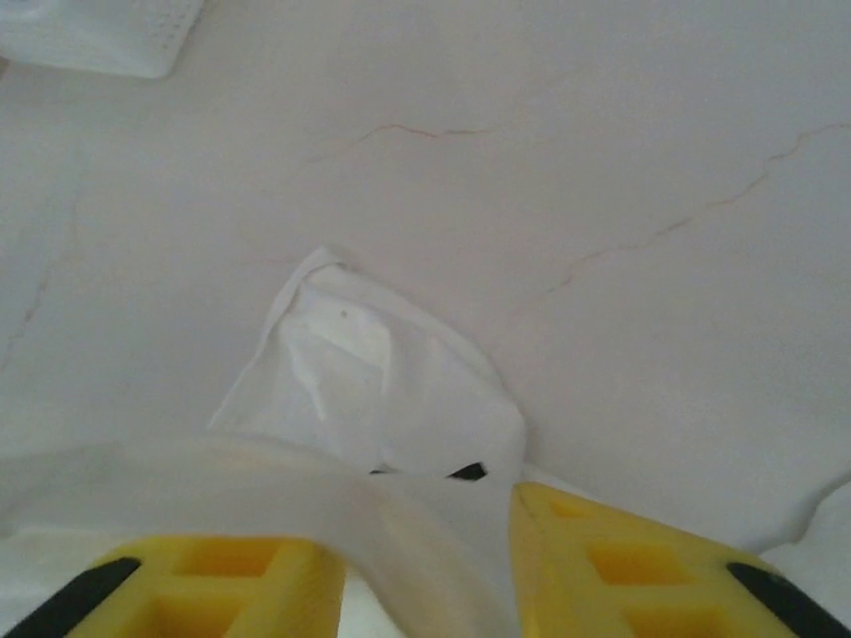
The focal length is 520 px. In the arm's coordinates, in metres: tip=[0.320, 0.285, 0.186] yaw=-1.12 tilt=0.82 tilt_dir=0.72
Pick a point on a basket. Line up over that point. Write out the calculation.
Basket: at (107, 33)
Spot straight below the gripper: (524, 496)
Error right in the image ≈ -0.251 m
Error up in the image ≈ 0.287 m
Image right, in the arm's axes = (cos(yaw), sin(yaw)) = (cos(-1.12), sin(-1.12)) = (0.436, -0.900)
Image up, in the arm's axes = (-sin(yaw), cos(yaw)) = (0.900, 0.436)
Move = error right * image right + error up * image up = -0.251 * (0.436, -0.900) + 0.287 * (0.900, 0.436) = (0.149, 0.351) m
Target = tip + move = (0.320, 0.285) + (0.149, 0.351) = (0.469, 0.636) m
Length of the move = sqrt(0.149^2 + 0.351^2) = 0.381 m
Lined up already (within 0.02 m)? 0.381 >= 0.02, so no
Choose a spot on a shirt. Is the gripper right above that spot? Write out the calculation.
Shirt: at (359, 386)
Spot straight below the gripper: (524, 496)
Error right in the image ≈ -0.086 m
Error up in the image ≈ 0.057 m
Image right, in the arm's axes = (cos(yaw), sin(yaw)) = (cos(-1.12), sin(-1.12)) = (0.436, -0.900)
Image up, in the arm's axes = (-sin(yaw), cos(yaw)) = (0.900, 0.436)
Move = error right * image right + error up * image up = -0.086 * (0.436, -0.900) + 0.057 * (0.900, 0.436) = (0.014, 0.102) m
Target = tip + move = (0.320, 0.285) + (0.014, 0.102) = (0.334, 0.387) m
Length of the move = sqrt(0.014^2 + 0.102^2) = 0.103 m
Lined up (within 0.02 m)? 0.103 >= 0.02, so no
